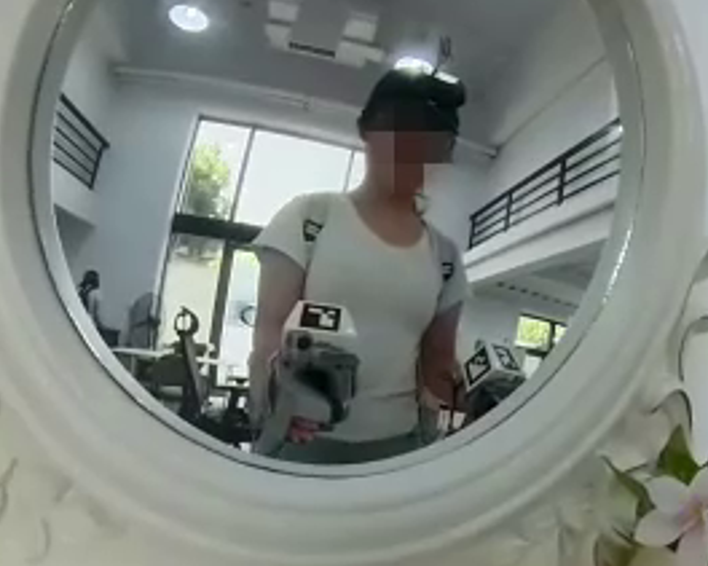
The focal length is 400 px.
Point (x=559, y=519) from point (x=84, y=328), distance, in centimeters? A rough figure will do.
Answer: About 34 cm.
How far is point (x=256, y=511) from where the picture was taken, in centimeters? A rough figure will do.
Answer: About 20 cm.
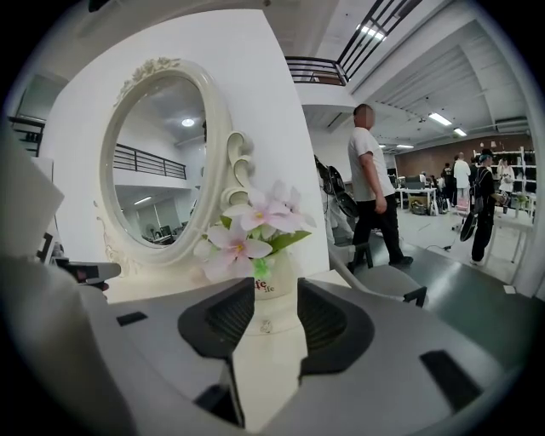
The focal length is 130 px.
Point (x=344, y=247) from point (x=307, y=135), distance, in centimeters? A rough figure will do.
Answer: About 68 cm.
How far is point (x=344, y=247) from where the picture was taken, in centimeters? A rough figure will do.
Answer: About 74 cm.
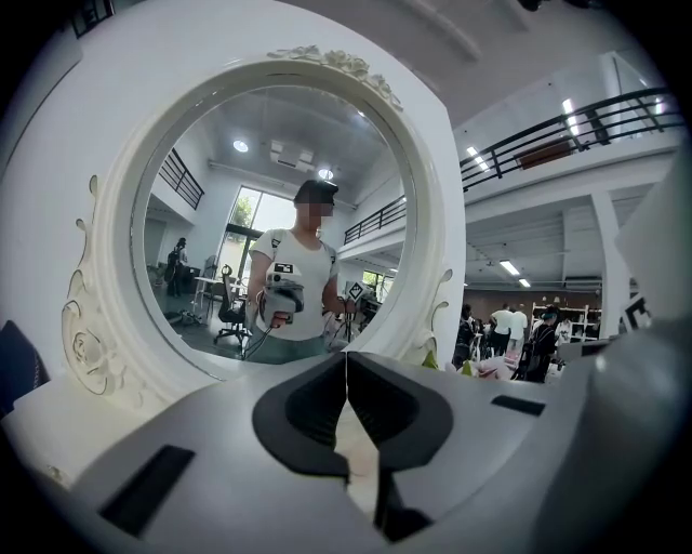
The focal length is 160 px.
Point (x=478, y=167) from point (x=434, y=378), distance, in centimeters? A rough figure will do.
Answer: About 362 cm.
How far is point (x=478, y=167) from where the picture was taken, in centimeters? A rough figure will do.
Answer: About 209 cm.
